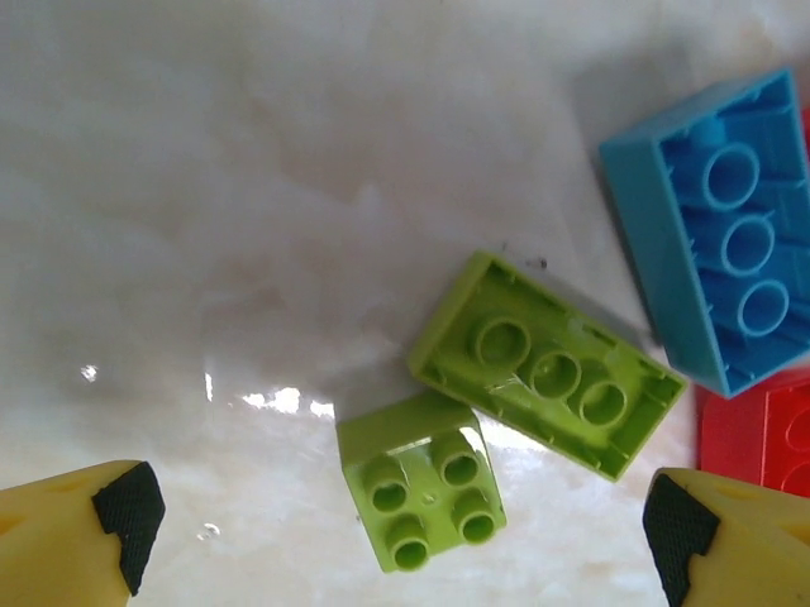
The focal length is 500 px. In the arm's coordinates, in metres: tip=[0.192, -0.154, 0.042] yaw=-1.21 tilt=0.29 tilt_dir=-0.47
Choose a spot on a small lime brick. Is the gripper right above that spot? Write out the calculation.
Small lime brick: at (424, 488)
Spot straight below the gripper: (384, 445)
Gap right in the image ~ 0.009 m
Gap up in the image ~ -0.012 m
Image right, in the arm's axes = (cos(yaw), sin(yaw)) = (cos(-1.21), sin(-1.21)) = (0.353, -0.936)
Image up, in the arm's axes = (-sin(yaw), cos(yaw)) = (0.936, 0.353)
Move = gap right * image right + gap up * image up = 0.009 * (0.353, -0.936) + (-0.012) * (0.936, 0.353) = (-0.008, -0.013) m
Target = tip + move = (0.192, -0.154) + (-0.008, -0.013) = (0.184, -0.167) m
Length of the move = sqrt((-0.008)**2 + (-0.013)**2) = 0.015 m
Lined up (within 0.02 m)? 0.015 < 0.02, so yes
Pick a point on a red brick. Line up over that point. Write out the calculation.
Red brick: at (761, 443)
Spot straight below the gripper: (384, 445)
Gap right in the image ~ 0.093 m
Gap up in the image ~ -0.006 m
Image right, in the arm's axes = (cos(yaw), sin(yaw)) = (cos(-1.21), sin(-1.21)) = (0.353, -0.936)
Image up, in the arm's axes = (-sin(yaw), cos(yaw)) = (0.936, 0.353)
Move = gap right * image right + gap up * image up = 0.093 * (0.353, -0.936) + (-0.006) * (0.936, 0.353) = (0.027, -0.089) m
Target = tip + move = (0.192, -0.154) + (0.027, -0.089) = (0.219, -0.243) m
Length of the move = sqrt(0.027**2 + (-0.089)**2) = 0.093 m
Lined up to begin with (within 0.02 m)? 0.093 >= 0.02, so no
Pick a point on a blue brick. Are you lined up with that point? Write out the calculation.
Blue brick: at (715, 278)
Spot straight below the gripper: (384, 445)
Gap right in the image ~ 0.078 m
Gap up in the image ~ 0.035 m
Image right, in the arm's axes = (cos(yaw), sin(yaw)) = (cos(-1.21), sin(-1.21)) = (0.353, -0.936)
Image up, in the arm's axes = (-sin(yaw), cos(yaw)) = (0.936, 0.353)
Move = gap right * image right + gap up * image up = 0.078 * (0.353, -0.936) + 0.035 * (0.936, 0.353) = (0.060, -0.061) m
Target = tip + move = (0.192, -0.154) + (0.060, -0.061) = (0.252, -0.215) m
Length of the move = sqrt(0.060**2 + (-0.061)**2) = 0.086 m
Lined up (within 0.02 m)? 0.086 >= 0.02, so no
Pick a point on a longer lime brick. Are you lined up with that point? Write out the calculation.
Longer lime brick: at (544, 366)
Spot straight below the gripper: (384, 445)
Gap right in the image ~ 0.041 m
Gap up in the image ~ 0.012 m
Image right, in the arm's axes = (cos(yaw), sin(yaw)) = (cos(-1.21), sin(-1.21)) = (0.353, -0.936)
Image up, in the arm's axes = (-sin(yaw), cos(yaw)) = (0.936, 0.353)
Move = gap right * image right + gap up * image up = 0.041 * (0.353, -0.936) + 0.012 * (0.936, 0.353) = (0.026, -0.034) m
Target = tip + move = (0.192, -0.154) + (0.026, -0.034) = (0.218, -0.188) m
Length of the move = sqrt(0.026**2 + (-0.034)**2) = 0.043 m
Lined up (within 0.02 m)? 0.043 >= 0.02, so no
